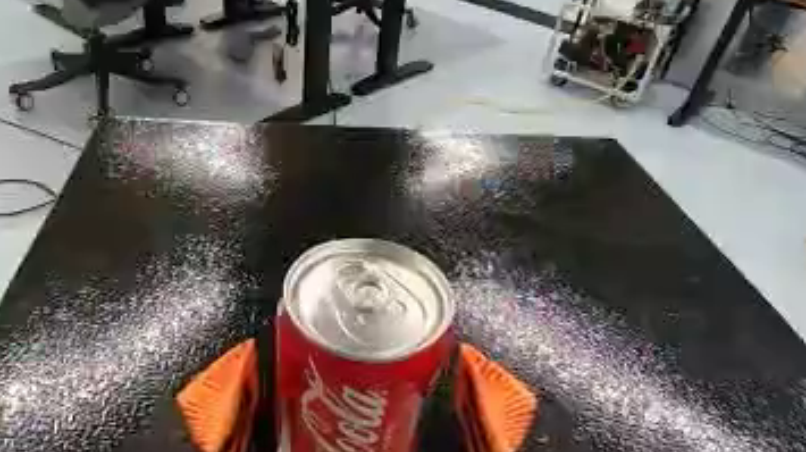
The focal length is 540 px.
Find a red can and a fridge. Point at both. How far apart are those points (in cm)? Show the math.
Red can: at (364, 416), depth ≈ 16.8 cm
Fridge: at (586, 357), depth ≈ 30.2 cm
Difference across the image ≈ 12.5 cm
Depth difference = 30.2 - 16.8 = 13.4 cm
Distance = √(difference across the image² + depth difference²) = √(12.5² + 13.4²) = 18.3 cm
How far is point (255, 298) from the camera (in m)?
0.312
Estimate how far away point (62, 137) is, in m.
1.937
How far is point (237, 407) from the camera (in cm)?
16.6
